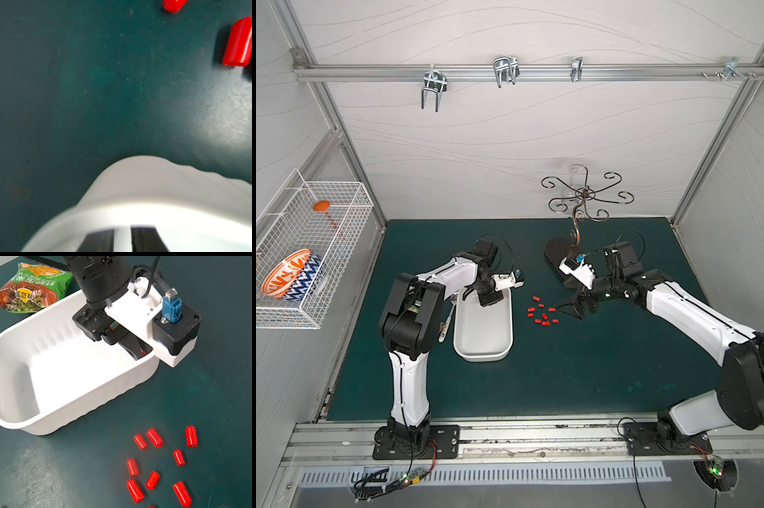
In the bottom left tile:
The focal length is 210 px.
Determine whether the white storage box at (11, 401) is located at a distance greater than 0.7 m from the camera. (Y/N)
N
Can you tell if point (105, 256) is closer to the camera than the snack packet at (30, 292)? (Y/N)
Y
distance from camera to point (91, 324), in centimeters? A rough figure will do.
25 cm
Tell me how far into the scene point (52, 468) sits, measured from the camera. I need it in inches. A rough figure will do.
11 in
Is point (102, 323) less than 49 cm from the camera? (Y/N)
Y
